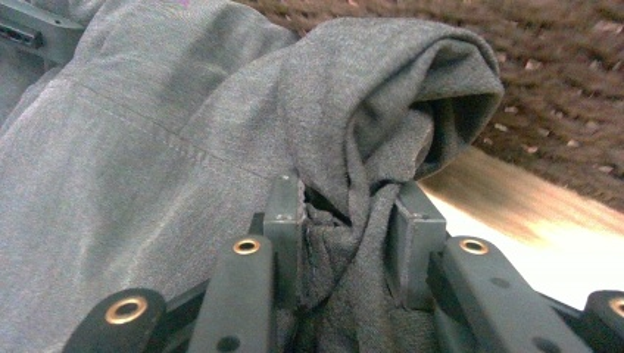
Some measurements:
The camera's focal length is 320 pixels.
What's the depth to the surface at [303, 172]? No need to be exact.
~0.09 m

In terms of depth, which comes first from the camera: the surface at [312, 138] or the surface at [492, 141]?
the surface at [312, 138]

Tell me the distance between the surface at [492, 141] and the surface at [505, 250]. No need to be exact.
~0.05 m

Compute the norm of the vector from the surface at [268, 228] to the surface at [312, 138]. No need to be exact.
~0.03 m

Tell me if the surface at [268, 228] is farther away than the surface at [505, 250].
no

